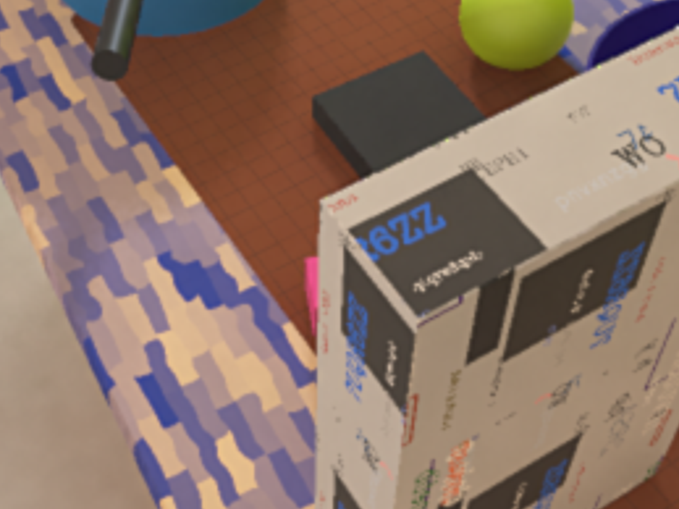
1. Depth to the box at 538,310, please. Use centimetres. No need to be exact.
Close to 41 cm.
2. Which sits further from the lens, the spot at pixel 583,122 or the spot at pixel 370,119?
I'd go with the spot at pixel 370,119.
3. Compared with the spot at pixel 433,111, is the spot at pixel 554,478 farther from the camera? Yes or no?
no
